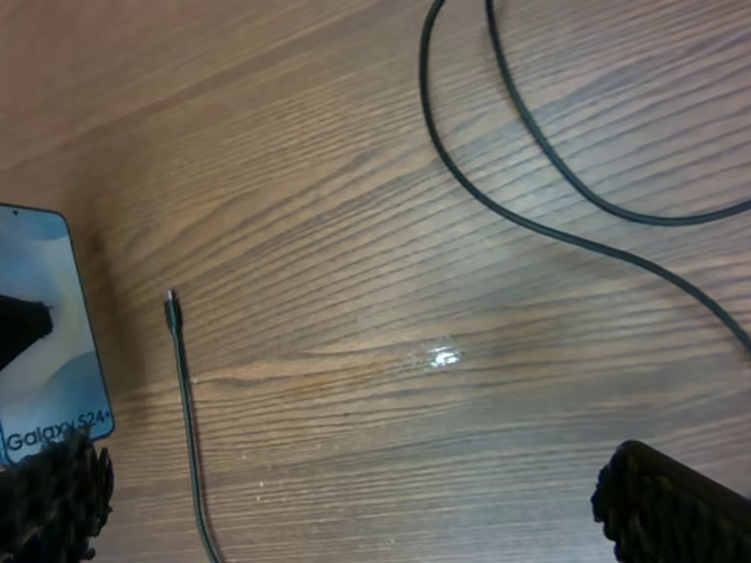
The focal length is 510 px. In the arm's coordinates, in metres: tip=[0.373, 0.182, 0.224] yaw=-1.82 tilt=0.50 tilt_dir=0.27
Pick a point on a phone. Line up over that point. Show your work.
Phone: at (11, 240)
Where the gripper would land: (465, 337)
Offset right in the picture ≈ -0.272 m
Offset up in the picture ≈ 0.059 m
Picture right, in the arm's axes = (cos(yaw), sin(yaw)) = (cos(-1.82), sin(-1.82)) = (-0.247, -0.969)
Picture up, in the arm's axes = (-sin(yaw), cos(yaw)) = (0.969, -0.247)
Move = offset right × picture right + offset up × picture up = -0.272 × (-0.247, -0.969) + 0.059 × (0.969, -0.247) = (0.124, 0.249) m
New position = tip + move = (0.373, 0.182) + (0.124, 0.249) = (0.497, 0.431) m
Distance to move = √(0.124² + 0.249²) = 0.278 m
Already lined up (within 0.02 m)? 0.278 ≥ 0.02, so no
